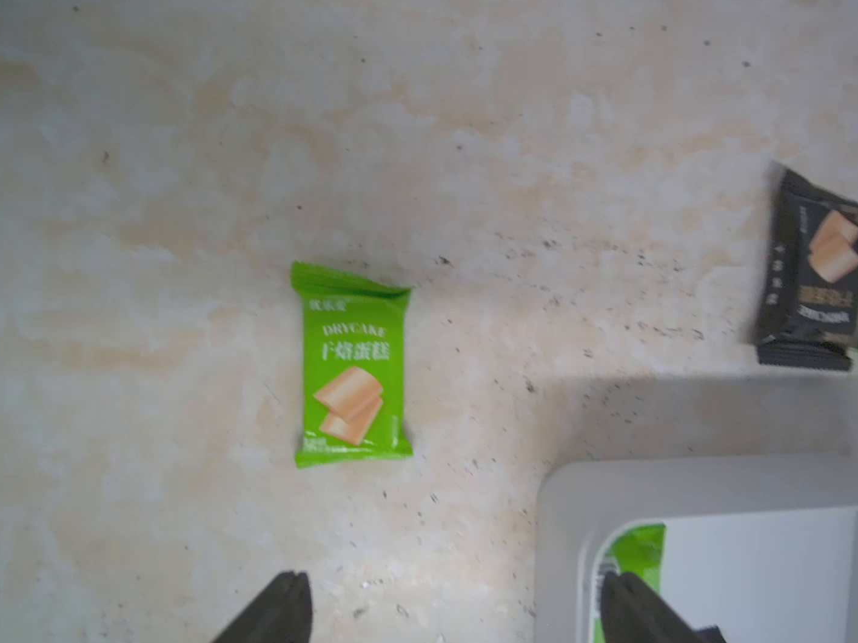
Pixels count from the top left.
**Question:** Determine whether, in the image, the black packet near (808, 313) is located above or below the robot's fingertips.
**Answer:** Above

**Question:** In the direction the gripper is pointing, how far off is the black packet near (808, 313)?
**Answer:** Around 12.1cm

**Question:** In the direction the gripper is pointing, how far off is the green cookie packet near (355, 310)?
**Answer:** Around 10.2cm

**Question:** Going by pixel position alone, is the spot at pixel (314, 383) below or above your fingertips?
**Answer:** Above

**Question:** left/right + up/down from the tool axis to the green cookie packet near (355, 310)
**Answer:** Left by 3.5cm; up by 1.9cm

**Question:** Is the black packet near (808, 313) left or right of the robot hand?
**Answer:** Right

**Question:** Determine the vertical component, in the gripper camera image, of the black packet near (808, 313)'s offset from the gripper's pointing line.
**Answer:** Up by 1.0cm

